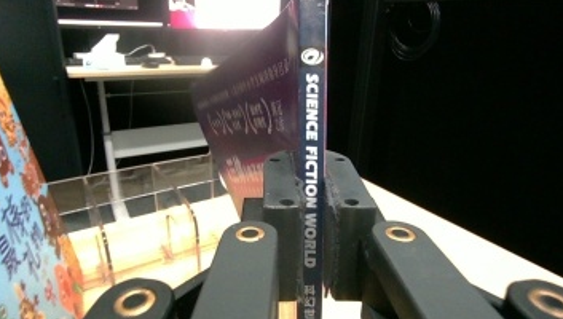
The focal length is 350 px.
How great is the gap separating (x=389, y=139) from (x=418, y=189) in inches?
10.50

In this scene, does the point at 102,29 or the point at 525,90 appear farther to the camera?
the point at 102,29

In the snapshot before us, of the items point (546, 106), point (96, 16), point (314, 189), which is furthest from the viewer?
point (96, 16)

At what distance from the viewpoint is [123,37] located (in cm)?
177.6

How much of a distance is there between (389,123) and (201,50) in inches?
45.06

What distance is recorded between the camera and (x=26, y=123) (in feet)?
4.768

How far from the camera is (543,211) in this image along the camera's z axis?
3.874 feet

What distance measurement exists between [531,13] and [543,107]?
30.5 cm

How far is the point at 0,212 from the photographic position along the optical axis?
0.226 m

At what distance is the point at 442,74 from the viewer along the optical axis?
1.411 m

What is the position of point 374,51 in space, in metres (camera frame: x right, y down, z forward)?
(0.404, -0.472, 1.530)

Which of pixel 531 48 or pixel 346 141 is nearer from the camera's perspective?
pixel 531 48

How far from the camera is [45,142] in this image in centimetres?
147.3

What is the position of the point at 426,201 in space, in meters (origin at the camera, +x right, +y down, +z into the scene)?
(0.648, 0.189, 1.566)

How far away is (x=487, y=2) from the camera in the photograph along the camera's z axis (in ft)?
4.088

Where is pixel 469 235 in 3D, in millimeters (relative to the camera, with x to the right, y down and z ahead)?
(293, 118, 546)

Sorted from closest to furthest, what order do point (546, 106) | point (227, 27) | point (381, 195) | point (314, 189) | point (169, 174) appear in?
point (314, 189)
point (169, 174)
point (381, 195)
point (546, 106)
point (227, 27)

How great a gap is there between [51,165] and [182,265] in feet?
4.626

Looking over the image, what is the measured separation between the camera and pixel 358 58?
1.566 metres

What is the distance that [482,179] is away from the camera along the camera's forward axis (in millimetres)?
1336

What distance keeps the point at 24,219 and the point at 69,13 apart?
159.5 centimetres

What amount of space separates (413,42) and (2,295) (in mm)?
1602
